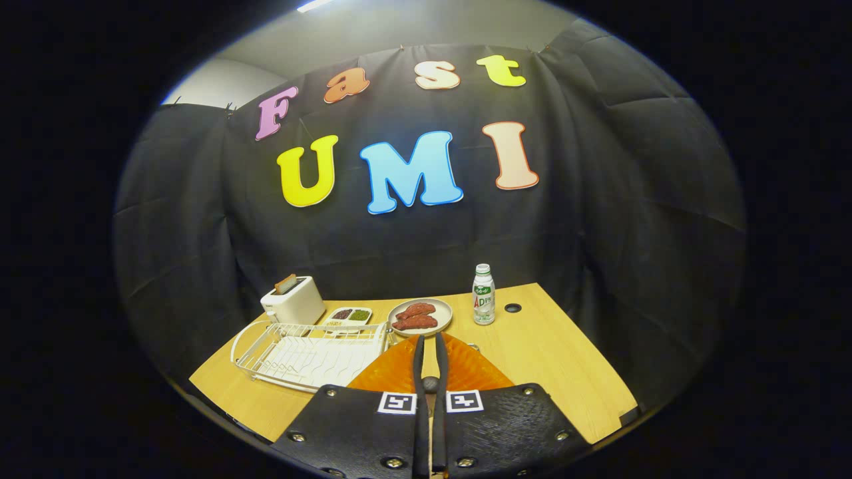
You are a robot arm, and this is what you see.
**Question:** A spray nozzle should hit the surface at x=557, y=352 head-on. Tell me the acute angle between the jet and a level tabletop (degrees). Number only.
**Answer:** 90

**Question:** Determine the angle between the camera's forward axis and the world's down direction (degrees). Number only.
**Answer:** 79

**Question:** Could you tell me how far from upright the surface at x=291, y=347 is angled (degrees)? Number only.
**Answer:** 85

